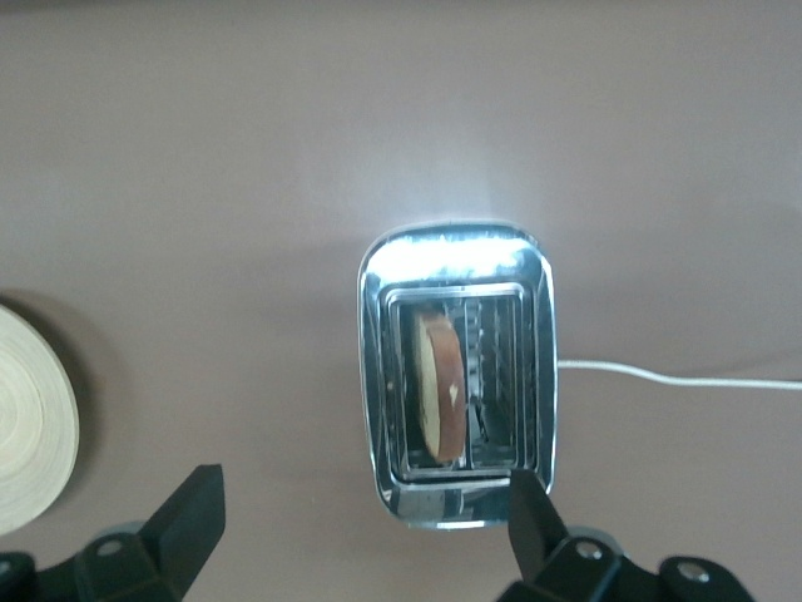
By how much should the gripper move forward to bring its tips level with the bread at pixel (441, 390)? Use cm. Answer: 16.3 cm
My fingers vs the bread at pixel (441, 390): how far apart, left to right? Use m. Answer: 0.038 m to the right
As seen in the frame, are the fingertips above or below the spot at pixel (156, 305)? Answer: below
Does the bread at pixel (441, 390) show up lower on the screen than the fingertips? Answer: no
